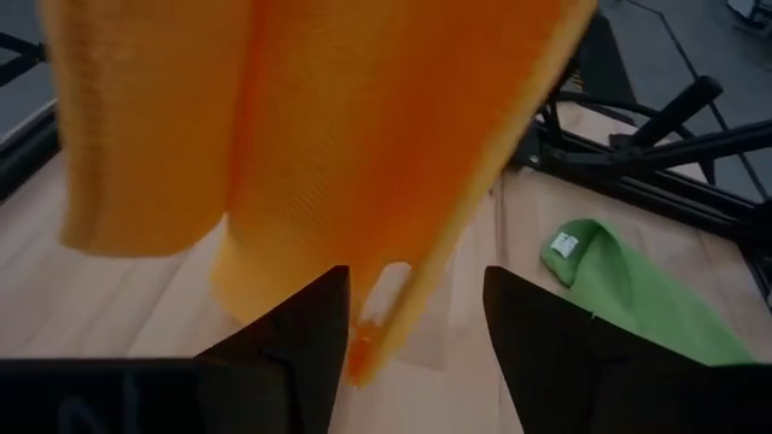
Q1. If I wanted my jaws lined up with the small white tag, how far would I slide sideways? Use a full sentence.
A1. The arm's lateral step to align the jaws with the small white tag is 16 cm to the right.

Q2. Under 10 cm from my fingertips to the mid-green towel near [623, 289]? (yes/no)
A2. no

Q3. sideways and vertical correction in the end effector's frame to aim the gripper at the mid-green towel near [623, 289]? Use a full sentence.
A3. In the gripper's frame, pointing the fingers straight at the mid-green towel near [623, 289] calls for a shift of 21 cm to the right and 13 cm down.

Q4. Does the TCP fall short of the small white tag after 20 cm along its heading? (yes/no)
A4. yes

